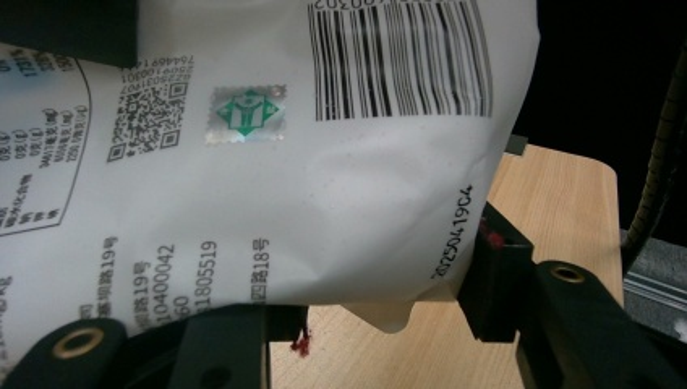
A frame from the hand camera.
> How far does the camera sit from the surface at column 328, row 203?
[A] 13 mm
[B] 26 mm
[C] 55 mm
C
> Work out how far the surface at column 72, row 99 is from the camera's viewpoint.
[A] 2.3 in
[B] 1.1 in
A
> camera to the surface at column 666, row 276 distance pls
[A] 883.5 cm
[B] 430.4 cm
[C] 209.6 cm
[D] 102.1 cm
D
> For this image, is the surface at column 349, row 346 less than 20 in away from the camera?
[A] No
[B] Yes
B
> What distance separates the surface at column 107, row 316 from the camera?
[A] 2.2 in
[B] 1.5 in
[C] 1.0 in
A
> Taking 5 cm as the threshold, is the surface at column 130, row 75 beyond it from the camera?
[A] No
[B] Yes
B
